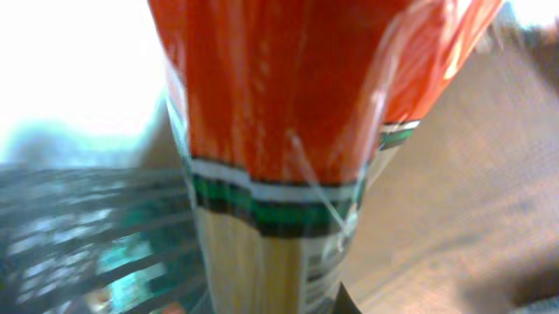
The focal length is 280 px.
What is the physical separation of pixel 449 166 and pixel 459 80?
8.0 cm

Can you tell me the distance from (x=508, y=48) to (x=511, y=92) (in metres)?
0.038

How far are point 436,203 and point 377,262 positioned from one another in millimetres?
91

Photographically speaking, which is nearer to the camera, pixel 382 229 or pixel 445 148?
pixel 445 148

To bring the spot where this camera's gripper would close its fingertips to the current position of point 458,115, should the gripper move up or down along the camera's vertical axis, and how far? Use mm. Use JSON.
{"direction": "up", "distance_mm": 73}

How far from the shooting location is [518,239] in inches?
9.55

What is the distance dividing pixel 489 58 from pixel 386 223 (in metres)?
0.182

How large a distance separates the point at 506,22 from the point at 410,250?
0.718 feet

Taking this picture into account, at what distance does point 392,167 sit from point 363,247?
3.83 inches

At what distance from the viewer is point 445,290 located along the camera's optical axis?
0.276 metres

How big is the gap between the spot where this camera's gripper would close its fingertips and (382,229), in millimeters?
245

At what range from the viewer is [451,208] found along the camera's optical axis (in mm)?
269

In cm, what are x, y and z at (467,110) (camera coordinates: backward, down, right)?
(-25.7, -4.2, 17.4)

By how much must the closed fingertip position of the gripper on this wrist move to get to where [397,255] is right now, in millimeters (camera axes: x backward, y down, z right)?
(-205, 71, 129)

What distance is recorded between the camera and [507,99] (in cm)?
24.0

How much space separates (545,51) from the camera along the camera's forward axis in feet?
0.741

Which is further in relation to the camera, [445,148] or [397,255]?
[397,255]

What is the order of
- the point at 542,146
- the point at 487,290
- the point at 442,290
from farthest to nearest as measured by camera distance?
the point at 442,290, the point at 487,290, the point at 542,146

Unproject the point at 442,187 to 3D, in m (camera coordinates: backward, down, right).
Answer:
(-0.272, 0.030, 0.160)

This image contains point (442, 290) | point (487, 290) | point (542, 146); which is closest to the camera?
point (542, 146)

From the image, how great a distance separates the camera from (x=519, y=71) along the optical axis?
0.772ft

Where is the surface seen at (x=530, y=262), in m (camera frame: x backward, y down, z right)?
(-0.239, 0.091, 0.216)

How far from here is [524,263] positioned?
0.792 feet

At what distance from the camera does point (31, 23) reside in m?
0.290

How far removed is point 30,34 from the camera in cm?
29.6

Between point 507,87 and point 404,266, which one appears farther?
point 404,266
